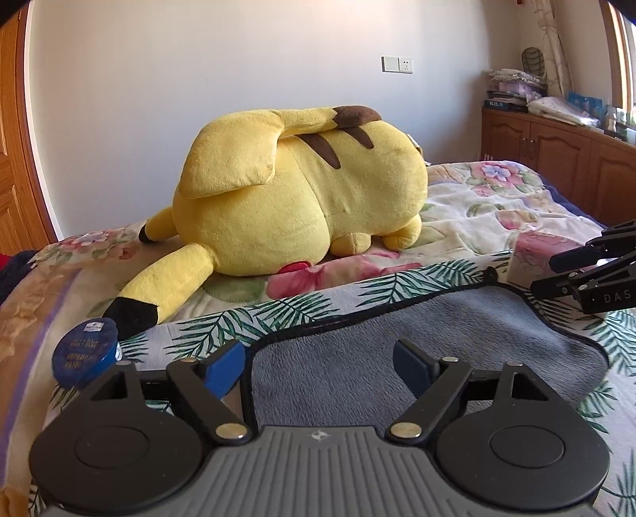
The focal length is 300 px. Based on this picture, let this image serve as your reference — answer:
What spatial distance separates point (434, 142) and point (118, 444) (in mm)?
1747

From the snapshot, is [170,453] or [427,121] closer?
[170,453]

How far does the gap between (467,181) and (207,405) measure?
810 mm

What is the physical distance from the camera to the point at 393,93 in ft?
4.173

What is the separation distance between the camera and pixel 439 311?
0.269 m

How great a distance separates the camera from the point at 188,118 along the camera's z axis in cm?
111.7

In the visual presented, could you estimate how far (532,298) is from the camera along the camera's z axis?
286 mm

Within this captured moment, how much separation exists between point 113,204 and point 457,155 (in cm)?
192.3

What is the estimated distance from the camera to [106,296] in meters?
0.361

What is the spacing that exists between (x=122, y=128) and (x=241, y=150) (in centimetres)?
124.0

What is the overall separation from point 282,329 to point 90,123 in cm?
149.9

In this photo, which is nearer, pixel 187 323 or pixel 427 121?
pixel 187 323

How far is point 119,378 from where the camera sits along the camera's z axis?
0.079 metres

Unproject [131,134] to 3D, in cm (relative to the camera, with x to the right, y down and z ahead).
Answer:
(-89.7, -66.7, 106.4)

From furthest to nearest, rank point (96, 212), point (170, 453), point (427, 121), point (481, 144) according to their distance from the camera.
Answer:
point (481, 144), point (427, 121), point (96, 212), point (170, 453)

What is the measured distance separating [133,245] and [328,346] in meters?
0.477

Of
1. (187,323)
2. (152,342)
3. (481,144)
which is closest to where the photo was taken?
(152,342)

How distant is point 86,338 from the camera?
0.179 meters

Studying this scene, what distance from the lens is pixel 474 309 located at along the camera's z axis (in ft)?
0.861

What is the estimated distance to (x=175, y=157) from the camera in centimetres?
119.5

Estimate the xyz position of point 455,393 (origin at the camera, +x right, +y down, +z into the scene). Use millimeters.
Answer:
(39, 34, 75)

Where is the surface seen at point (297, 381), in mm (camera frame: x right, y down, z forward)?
(-19, 80, 217)

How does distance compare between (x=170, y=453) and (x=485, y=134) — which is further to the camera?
(x=485, y=134)
